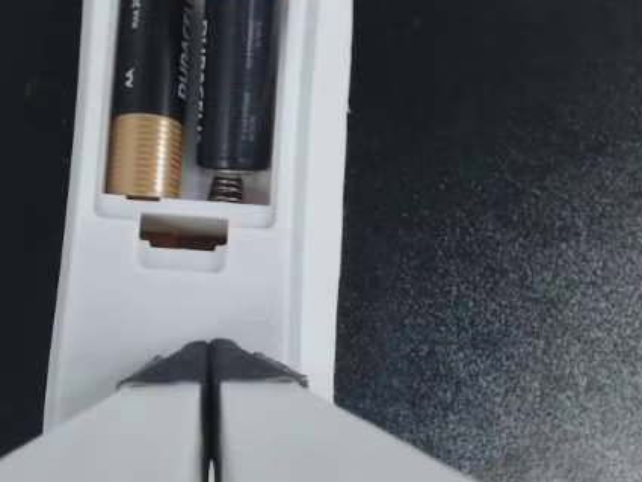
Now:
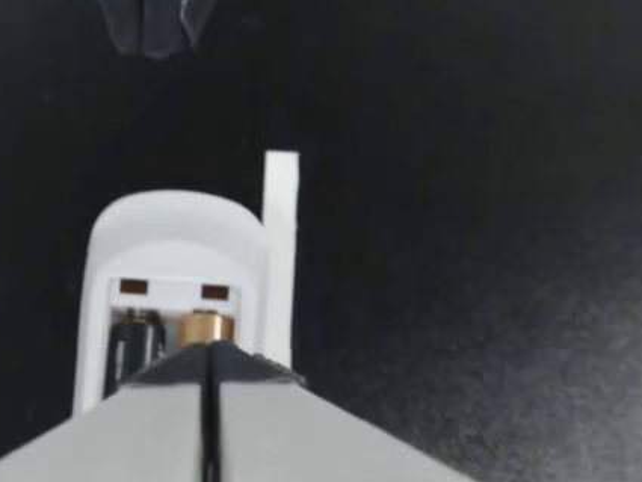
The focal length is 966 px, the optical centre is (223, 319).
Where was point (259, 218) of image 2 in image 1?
out of view
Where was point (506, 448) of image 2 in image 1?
[617, 141]
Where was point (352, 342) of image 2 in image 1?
[429, 7]
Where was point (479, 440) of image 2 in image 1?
[583, 131]
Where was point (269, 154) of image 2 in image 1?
out of view
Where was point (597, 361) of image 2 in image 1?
out of view
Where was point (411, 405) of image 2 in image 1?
[500, 87]
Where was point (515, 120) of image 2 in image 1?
out of view
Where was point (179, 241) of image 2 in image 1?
out of view
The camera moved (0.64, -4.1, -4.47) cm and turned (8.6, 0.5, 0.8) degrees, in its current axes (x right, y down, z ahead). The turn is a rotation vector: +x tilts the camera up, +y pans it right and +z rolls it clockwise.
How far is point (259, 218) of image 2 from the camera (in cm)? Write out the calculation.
Same point in image 1: out of view, so can't triangulate
Depth: about 26.1 cm
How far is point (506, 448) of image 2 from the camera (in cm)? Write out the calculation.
Same point in image 1: (617, 141)
Lens distortion: small
Corrected for the turn = (617, 141) rotated by (-8.6, -0.5, -0.8) degrees = (599, 283)
Shift in y = 283 - 448 = -165 px
Pixels from centre = 283 - 319 = -36 px
Depth = (focal length * move down - pixels from centre * move ahead) / shift = (966 * (-4.1) - (-36) * (-4.47)) / (-165) = (-3960.6 - 160.92) / (-165) = -4121.52 / (-165) = 25.0 cm
